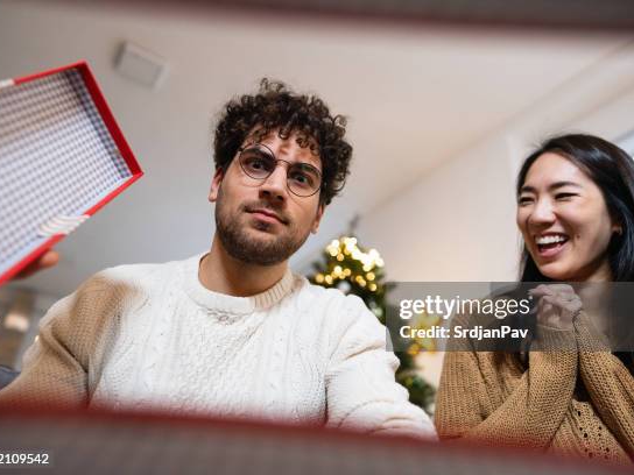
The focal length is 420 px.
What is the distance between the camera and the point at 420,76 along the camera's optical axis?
89cm

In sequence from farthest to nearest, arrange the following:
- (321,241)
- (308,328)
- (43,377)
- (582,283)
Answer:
(321,241), (582,283), (308,328), (43,377)

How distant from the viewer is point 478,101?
1.74 m

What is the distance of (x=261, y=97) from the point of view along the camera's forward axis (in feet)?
2.67

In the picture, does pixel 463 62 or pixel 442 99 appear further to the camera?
pixel 442 99

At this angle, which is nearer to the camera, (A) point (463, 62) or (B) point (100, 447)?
(B) point (100, 447)

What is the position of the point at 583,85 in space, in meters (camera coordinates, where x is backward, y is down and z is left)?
(-1.59, -0.58, -1.01)

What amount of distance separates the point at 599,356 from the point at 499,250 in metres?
1.25

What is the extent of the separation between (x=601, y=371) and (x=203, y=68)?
113 cm

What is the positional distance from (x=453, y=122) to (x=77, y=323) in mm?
1764

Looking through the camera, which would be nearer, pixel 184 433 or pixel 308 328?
pixel 184 433

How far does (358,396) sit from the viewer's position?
0.48 m

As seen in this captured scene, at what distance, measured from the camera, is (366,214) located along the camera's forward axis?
220 cm

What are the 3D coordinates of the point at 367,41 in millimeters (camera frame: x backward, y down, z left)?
(-335, -156, -40)

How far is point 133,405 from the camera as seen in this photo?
259 mm

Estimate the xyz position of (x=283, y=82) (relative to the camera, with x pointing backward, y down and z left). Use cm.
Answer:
(-95, -35, 7)

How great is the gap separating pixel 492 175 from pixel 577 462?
188 centimetres

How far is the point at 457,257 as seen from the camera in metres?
2.01

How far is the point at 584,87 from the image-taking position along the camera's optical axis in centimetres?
160

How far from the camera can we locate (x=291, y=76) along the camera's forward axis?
0.83 metres

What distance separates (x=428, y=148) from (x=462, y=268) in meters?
0.58

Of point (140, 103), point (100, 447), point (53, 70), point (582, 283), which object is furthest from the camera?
point (140, 103)

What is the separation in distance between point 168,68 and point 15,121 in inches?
46.0
